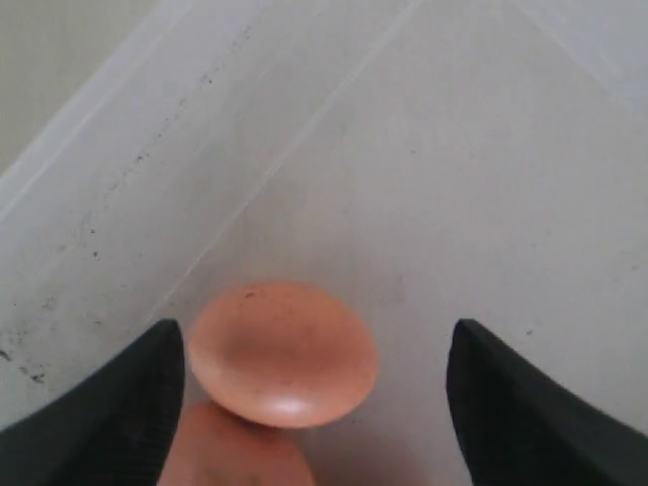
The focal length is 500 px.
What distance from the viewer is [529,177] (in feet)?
0.636

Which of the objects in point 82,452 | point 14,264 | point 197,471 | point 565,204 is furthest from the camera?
point 565,204

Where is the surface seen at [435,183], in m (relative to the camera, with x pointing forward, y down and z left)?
(0.188, -0.015, -0.043)

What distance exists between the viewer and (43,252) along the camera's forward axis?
166mm

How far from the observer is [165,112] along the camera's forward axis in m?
0.173

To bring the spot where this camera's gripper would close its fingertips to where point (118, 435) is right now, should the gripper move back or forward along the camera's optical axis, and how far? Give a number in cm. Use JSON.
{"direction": "back", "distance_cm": 4.7}

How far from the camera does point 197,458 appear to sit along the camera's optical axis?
0.442ft

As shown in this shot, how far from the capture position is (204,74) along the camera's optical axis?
175 mm

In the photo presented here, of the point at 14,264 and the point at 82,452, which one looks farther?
the point at 14,264

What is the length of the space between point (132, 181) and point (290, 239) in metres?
0.058

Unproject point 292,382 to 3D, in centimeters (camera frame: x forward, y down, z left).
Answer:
(13.6, 4.3, 0.8)

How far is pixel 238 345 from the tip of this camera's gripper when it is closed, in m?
0.027

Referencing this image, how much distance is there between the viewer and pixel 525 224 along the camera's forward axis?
0.194m

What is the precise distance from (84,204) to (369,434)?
0.423 ft

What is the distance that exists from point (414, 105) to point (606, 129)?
0.079m

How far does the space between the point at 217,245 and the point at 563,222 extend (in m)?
0.133

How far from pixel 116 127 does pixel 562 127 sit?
16.4 centimetres

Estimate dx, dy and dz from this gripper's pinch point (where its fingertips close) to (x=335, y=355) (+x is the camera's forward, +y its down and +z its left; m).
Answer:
(0.022, 0.006, -0.004)

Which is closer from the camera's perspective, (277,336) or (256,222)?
(277,336)

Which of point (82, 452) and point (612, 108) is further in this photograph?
point (612, 108)

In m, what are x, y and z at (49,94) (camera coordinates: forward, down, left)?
(0.171, -0.043, 0.092)

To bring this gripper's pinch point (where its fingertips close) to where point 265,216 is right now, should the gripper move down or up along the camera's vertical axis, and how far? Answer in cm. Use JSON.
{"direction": "up", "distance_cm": 3.4}

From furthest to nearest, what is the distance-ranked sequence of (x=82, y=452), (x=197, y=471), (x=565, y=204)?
(x=565, y=204) → (x=197, y=471) → (x=82, y=452)

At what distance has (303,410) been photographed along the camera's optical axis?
13.9 cm

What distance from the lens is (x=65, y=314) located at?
0.170 m

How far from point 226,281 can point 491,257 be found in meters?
0.100

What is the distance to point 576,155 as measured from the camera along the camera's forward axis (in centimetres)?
19.7
